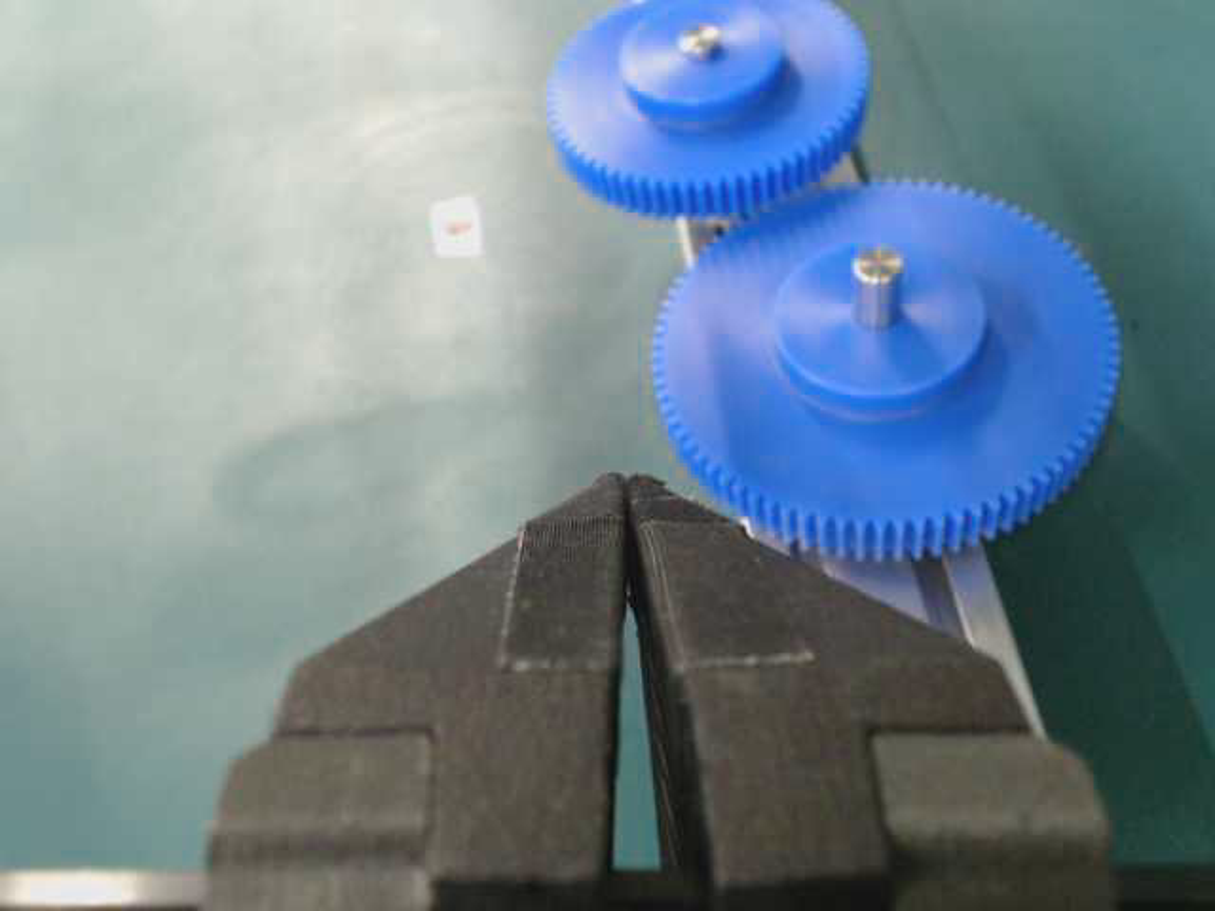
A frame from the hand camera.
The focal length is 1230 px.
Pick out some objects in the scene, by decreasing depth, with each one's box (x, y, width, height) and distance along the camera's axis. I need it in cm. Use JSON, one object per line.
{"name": "small white square", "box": [429, 195, 55, 63], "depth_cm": 45.2}
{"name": "blue plastic gear", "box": [547, 0, 322, 216], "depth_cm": 35.7}
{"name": "metal rail", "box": [676, 152, 368, 584], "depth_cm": 31.1}
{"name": "blue plastic gear", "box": [653, 182, 467, 378], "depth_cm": 30.7}

